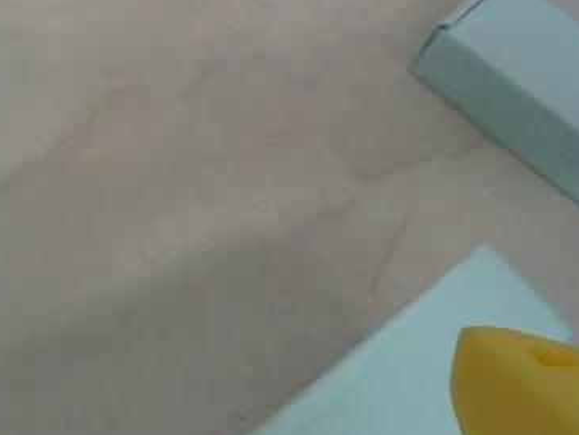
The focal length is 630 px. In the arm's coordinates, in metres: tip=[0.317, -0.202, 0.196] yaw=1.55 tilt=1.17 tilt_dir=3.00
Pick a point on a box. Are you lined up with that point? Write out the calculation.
Box: at (391, 402)
Going straight down, the gripper lands: below the image
Gap right in the image ≈ 0.074 m
Gap up in the image ≈ 0.021 m
Image right, in the arm's axes = (cos(yaw), sin(yaw)) = (cos(1.55), sin(1.55)) = (0.021, 1.000)
Image up, in the arm's axes = (-sin(yaw), cos(yaw)) = (-1.000, 0.021)
Move = gap right × image right + gap up × image up = 0.074 × (0.021, 1.000) + 0.021 × (-1.000, 0.021) = (-0.019, 0.074) m
Target = tip + move = (0.317, -0.202) + (-0.019, 0.074) = (0.298, -0.128) m
Distance to move = √((-0.019)² + 0.074²) = 0.076 m
Lined up (within 0.02 m)? 0.076 ≥ 0.02, so no
